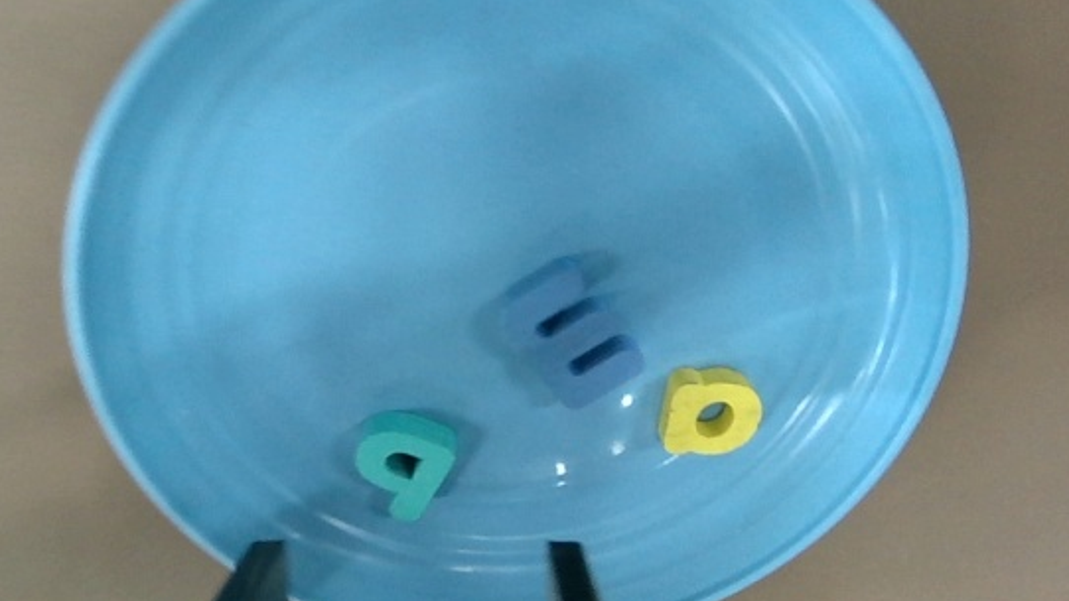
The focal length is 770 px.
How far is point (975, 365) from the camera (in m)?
0.20
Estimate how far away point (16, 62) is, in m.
0.16
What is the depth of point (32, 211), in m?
0.18
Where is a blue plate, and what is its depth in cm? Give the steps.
Pixel: (419, 107)
Opposite edges: (71, 343), (958, 166)
Size in pixels = √((958 - 71)² + (343 - 166)²) = 904 px
Physical size ≈ 19.1 cm
Depth = focal length × physical size / size in pixels = 770 × 19.1 / 904 = 16.3 cm
